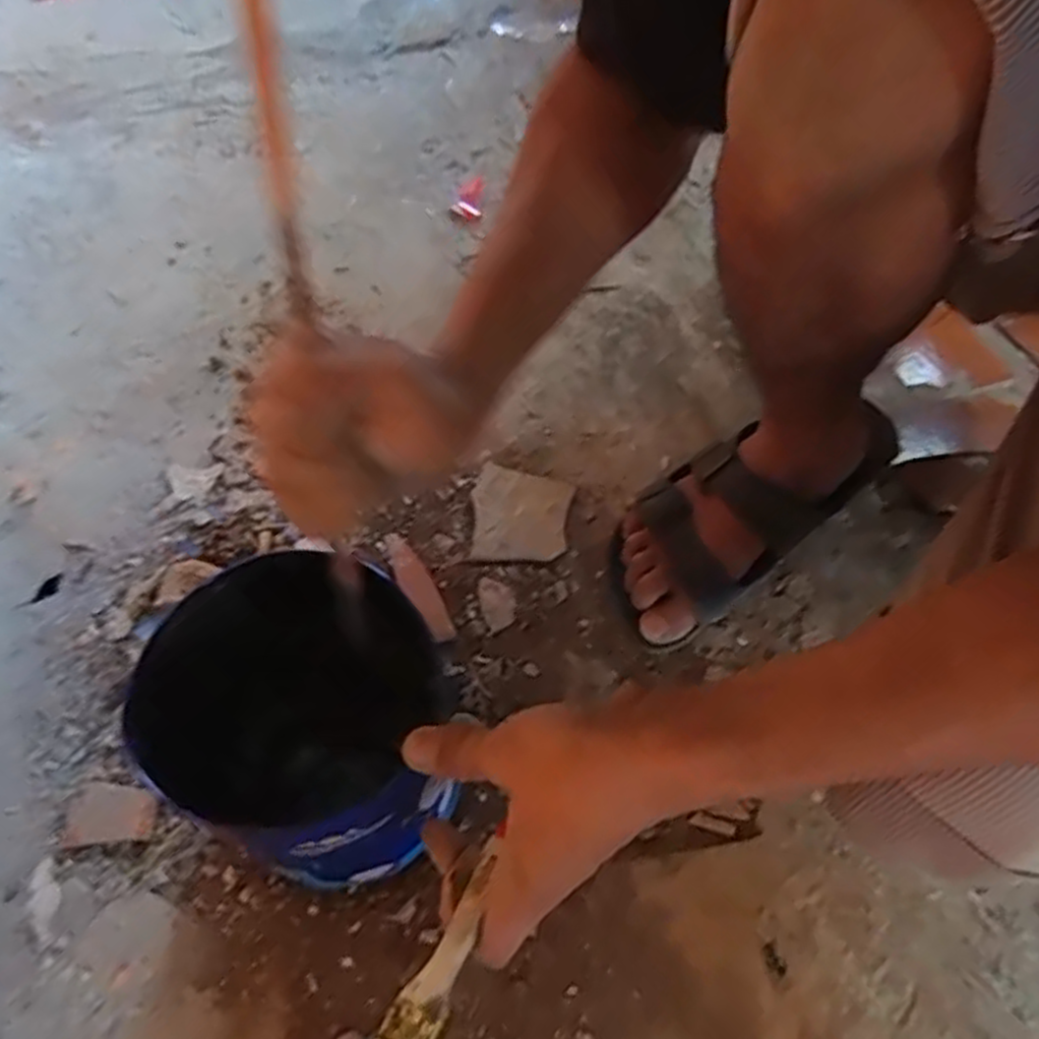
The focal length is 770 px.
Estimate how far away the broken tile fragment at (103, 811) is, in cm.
48.5
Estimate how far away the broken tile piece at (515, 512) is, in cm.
62.2
